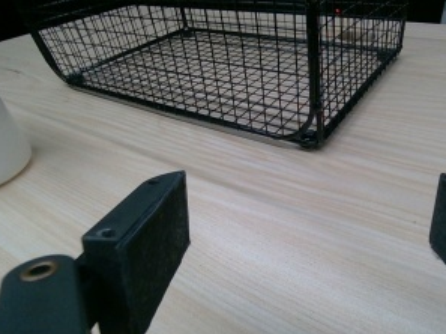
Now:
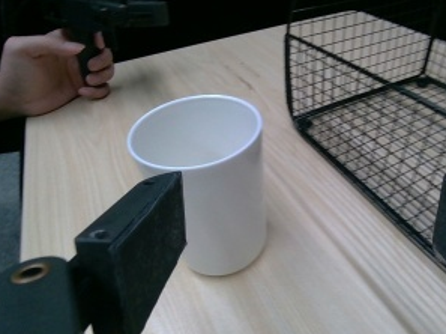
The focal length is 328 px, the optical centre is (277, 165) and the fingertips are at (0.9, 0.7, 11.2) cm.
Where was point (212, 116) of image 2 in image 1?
out of view
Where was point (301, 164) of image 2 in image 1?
[74, 105]
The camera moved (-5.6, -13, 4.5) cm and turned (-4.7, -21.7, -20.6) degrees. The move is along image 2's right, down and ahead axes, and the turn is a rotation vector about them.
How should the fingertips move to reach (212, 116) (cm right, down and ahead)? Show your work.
Match in image 1: out of view, so can't triangulate
Depth by eye ≈ 21.3 cm
Right of the camera = (x - centre x) · depth / focal length = (212 - 277) · 21.3 / 328 = -4.2 cm
Down from the camera = (y - centre y) · depth / focal length = (116 - 165) · 21.3 / 328 = -3.2 cm
From the fingertips = (right, down, depth) - fingertips = (-4.2, -3.2, 21.3) - (0.9, 0.7, 11.2) = (-5.1, -3.9, 10.1) cm
Between the fingers? no
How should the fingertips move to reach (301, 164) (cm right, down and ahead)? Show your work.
Match in image 1: (74, 105)
Lens distortion: small
Without the rotation = (74, 105) rotated by (4.7, 21.7, 20.6) degrees = (247, 46)
Disparity in y = 46 - 164 = -118 px
Pixels from centre = 46 - 165 = -119 px
Depth = (focal length · move down - pixels from centre · move ahead) / disparity = (328 · (-13) - (-119) · 4.5) / (-118) = (-4264 - (-535.5)) / (-118) = -3728.5 / (-118) = 31.6 cm
Right of the camera = (x - centre x) · depth / focal length = (301 - 277) · 31.6 / 328 = 2.3 cm
Down from the camera = (y - centre y) · depth / focal length = (164 - 165) · 31.6 / 328 = -0.1 cm
From the fingertips = (right, down, depth) - fingertips = (2.3, -0.1, 31.6) - (0.9, 0.7, 11.2) = (1.4, -0.8, 20.4) cm
Between the fingers? no
